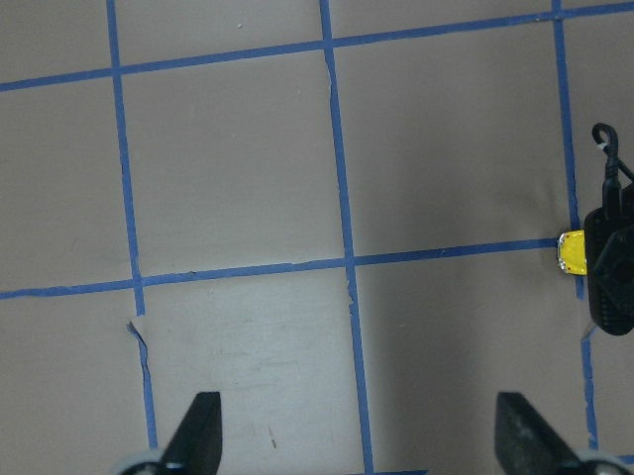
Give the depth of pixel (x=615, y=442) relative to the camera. around 48.6 centimetres
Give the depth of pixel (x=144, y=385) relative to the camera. around 52.2 centimetres
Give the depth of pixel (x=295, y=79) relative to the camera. around 50.2 centimetres
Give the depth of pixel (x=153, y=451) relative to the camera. around 51.9 centimetres
